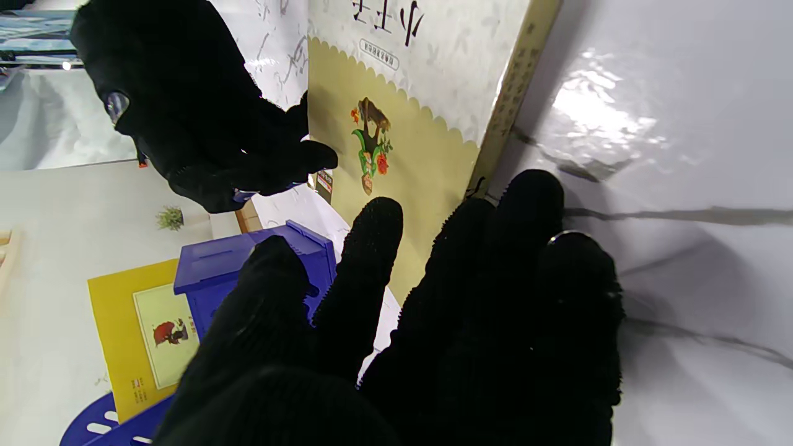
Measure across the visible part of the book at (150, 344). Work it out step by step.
Actual size ≈ 13.4 cm
Opposite edges: (132, 269), (163, 398)
Apparent size = √((163 − 132)² + (398 − 269)²) = 133 px
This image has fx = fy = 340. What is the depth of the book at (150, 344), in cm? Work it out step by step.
Depth = focal length × actual size / apparent size = 340 × 13.4 / 133 = 34.3 cm
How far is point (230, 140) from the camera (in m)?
0.20
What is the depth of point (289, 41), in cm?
28.0
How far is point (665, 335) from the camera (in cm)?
8.3
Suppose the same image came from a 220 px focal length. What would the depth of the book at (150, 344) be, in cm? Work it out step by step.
Depth = focal length × actual size / apparent size = 220 × 13.4 / 133 = 22.2 cm
